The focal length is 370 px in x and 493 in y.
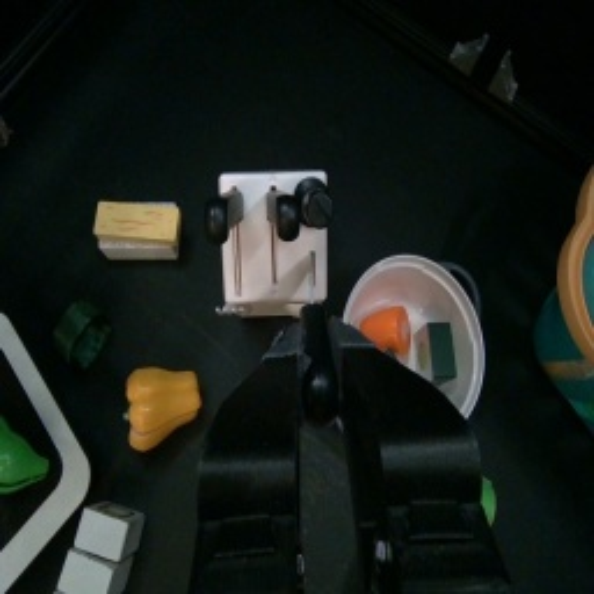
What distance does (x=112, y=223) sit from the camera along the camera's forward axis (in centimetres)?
31.3

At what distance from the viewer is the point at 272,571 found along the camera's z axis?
0.064 m

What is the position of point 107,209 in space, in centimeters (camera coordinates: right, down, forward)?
(-16.6, -5.6, 31.6)

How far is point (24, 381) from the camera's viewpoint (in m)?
0.284

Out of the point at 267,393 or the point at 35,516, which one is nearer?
the point at 267,393

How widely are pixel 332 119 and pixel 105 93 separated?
246 millimetres

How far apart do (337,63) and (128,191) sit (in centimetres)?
25.2

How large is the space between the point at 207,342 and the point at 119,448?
9.8cm

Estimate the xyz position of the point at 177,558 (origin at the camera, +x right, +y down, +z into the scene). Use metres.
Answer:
(-0.096, 0.157, 0.287)

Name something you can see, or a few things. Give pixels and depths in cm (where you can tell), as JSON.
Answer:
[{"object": "knife block", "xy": [270, 242], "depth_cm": 23.5}, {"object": "paring knife", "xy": [319, 353]}]

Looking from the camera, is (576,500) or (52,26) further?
(52,26)

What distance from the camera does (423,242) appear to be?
0.367m

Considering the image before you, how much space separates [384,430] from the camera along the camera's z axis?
76 millimetres

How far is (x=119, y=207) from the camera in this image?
12.48 inches

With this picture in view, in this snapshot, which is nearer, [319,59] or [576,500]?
[576,500]

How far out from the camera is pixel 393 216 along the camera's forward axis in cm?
37.3

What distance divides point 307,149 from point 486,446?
275 millimetres

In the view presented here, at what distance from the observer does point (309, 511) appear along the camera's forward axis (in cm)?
30.2
